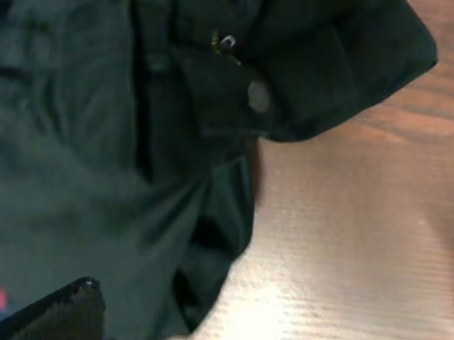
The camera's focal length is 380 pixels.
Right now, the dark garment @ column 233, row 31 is 6.1 inches from the gripper tips.
